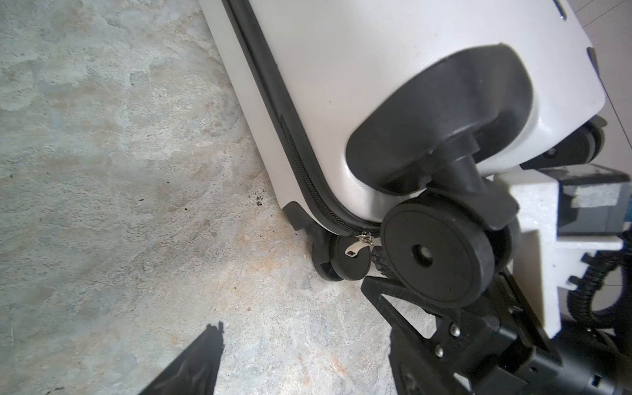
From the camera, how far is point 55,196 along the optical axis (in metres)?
0.188

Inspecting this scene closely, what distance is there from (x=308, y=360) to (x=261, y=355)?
5.3cm

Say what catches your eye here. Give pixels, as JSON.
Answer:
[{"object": "zipper band", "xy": [297, 154]}]

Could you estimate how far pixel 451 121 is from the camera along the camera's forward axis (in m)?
0.104

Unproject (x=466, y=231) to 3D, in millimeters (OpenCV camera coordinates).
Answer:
(80, 10, 109)

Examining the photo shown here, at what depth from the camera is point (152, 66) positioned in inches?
9.78

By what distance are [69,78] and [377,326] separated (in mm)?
420

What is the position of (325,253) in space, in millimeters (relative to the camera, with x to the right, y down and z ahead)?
(22, 46, 247)

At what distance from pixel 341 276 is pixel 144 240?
0.198 metres

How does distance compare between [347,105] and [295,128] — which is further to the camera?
[295,128]

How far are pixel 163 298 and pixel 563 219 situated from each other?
11.91 inches

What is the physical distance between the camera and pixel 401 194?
5.79 inches

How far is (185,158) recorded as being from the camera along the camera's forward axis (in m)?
0.239

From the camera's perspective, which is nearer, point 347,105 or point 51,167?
point 347,105

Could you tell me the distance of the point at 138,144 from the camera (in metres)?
0.223

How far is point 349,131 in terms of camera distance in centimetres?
12.8

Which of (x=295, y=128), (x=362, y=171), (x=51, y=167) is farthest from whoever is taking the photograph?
(x=51, y=167)

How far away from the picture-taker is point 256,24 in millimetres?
168
